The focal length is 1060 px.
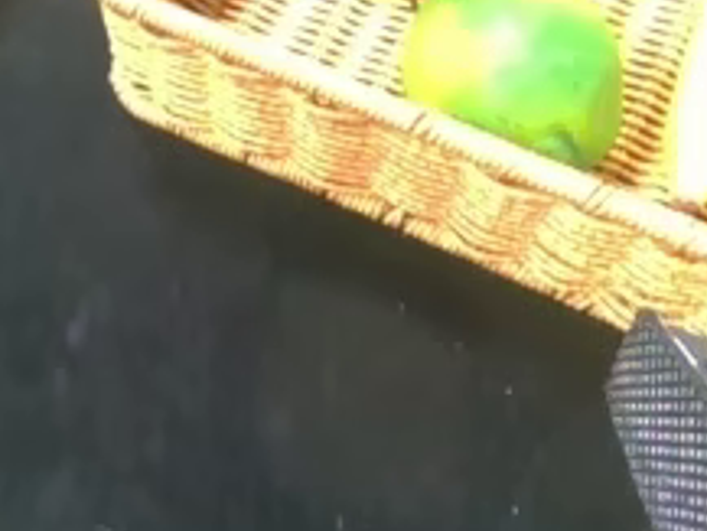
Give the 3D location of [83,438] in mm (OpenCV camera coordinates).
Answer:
(-92, 58, 349)

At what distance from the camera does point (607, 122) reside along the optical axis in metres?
0.350

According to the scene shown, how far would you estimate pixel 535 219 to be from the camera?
34.4cm

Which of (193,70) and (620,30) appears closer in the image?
(193,70)

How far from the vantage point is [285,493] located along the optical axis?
34.4 centimetres

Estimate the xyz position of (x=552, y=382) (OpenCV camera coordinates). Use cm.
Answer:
(6.3, 4.0, 36.5)

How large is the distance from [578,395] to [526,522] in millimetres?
47

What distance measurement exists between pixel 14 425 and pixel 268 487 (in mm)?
91

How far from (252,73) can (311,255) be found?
0.071 metres

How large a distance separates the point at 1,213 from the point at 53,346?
61 mm

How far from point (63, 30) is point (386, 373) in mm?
194

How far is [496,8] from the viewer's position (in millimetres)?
346

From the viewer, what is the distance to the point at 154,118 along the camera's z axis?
40.3 cm

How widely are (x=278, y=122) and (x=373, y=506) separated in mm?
133

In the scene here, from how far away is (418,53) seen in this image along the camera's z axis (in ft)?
1.171

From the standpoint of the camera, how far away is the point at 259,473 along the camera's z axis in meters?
0.346

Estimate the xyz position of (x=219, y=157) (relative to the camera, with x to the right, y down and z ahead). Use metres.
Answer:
(-0.051, -0.040, 0.401)

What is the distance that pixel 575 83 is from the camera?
13.39 inches

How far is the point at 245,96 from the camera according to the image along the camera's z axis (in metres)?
0.362
